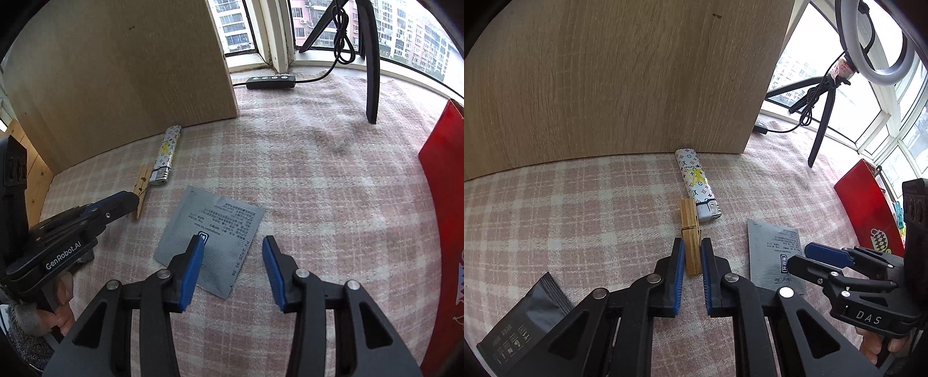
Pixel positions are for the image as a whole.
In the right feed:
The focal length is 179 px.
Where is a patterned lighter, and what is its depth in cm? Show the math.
Position in the image: (697, 185)
Endpoints: (685, 189), (707, 180)
Apparent span = sqrt((707 - 685)^2 + (189 - 180)^2) = 24 px
True span: about 2.2 cm
Distance = focal length * true span / apparent span = 179 * 2.2 / 24 = 16.4 cm
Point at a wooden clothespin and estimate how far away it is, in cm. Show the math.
Position in the image: (690, 231)
Endpoints: (687, 197), (696, 275)
Apparent span = sqrt((696 - 687)^2 + (275 - 197)^2) = 79 px
True span: about 6.0 cm
Distance = focal length * true span / apparent span = 179 * 6.0 / 79 = 13.6 cm
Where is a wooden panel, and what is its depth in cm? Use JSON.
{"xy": [609, 81], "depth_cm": 11.1}
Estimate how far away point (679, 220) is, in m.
0.148
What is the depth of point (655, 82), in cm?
12.6
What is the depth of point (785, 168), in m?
0.234
